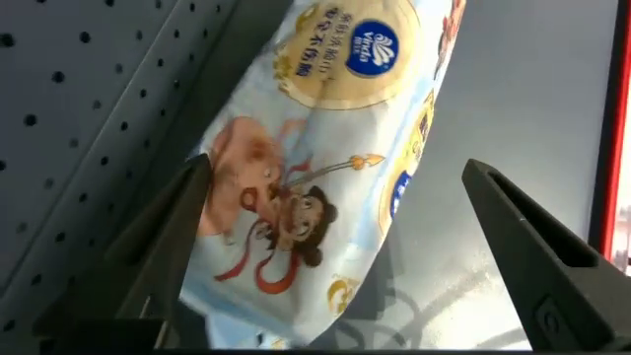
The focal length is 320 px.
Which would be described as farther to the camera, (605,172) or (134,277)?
(605,172)

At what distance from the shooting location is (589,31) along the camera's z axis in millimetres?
211

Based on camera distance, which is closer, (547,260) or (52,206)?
(547,260)

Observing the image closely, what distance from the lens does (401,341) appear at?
17.5 cm

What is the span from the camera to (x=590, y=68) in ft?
0.667

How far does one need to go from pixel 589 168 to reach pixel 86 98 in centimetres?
28.2

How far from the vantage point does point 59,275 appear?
0.617ft

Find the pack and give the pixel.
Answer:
[325, 148]

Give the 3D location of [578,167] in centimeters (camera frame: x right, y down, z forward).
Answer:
(15.3, -0.9, 18.7)

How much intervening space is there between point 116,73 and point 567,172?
265 mm

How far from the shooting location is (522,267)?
93 mm

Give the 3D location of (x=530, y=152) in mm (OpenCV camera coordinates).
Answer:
(130, -18, 193)

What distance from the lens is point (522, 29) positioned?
0.220 meters

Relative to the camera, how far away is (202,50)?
9.62 inches

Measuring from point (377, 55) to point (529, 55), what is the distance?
0.509 ft

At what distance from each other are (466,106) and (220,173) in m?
0.167

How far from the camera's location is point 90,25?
16.5 cm

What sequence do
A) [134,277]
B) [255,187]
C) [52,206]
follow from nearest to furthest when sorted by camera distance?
1. [134,277]
2. [255,187]
3. [52,206]
